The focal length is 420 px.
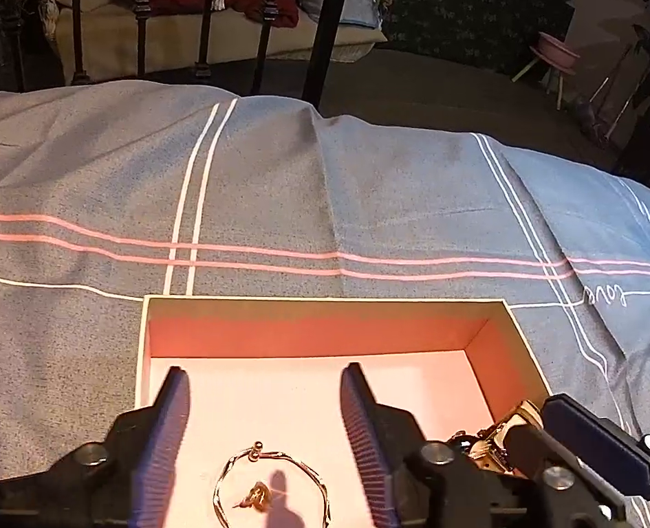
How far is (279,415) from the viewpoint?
20.1 cm

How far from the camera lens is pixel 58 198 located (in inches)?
9.19

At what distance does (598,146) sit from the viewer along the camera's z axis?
2.292 meters

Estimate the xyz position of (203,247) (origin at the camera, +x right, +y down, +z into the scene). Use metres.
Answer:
(-0.077, -0.010, 0.262)

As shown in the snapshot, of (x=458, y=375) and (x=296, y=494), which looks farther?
(x=458, y=375)

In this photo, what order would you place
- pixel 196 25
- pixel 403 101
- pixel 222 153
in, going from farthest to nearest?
1. pixel 403 101
2. pixel 196 25
3. pixel 222 153

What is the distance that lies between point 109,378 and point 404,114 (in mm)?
1696

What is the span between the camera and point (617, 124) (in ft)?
7.275

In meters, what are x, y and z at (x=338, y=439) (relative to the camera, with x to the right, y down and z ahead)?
(0.008, 0.088, 0.201)

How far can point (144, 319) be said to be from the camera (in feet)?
0.529

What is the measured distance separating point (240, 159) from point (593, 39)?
10.788 ft

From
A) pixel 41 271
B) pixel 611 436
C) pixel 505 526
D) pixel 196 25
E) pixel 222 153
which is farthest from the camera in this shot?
pixel 196 25

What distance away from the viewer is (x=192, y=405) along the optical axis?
190 mm

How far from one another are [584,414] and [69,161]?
0.340 metres

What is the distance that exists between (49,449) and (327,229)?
22.5cm

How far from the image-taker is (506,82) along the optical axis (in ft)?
8.326

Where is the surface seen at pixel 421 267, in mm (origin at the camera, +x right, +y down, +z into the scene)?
(71, 3, 305)

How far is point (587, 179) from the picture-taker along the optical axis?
507mm

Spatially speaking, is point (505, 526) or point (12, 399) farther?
point (12, 399)

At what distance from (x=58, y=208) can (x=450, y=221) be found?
0.302 m

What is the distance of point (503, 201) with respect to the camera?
1.310 ft

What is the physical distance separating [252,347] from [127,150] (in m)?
0.177

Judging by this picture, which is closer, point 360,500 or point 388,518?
point 388,518
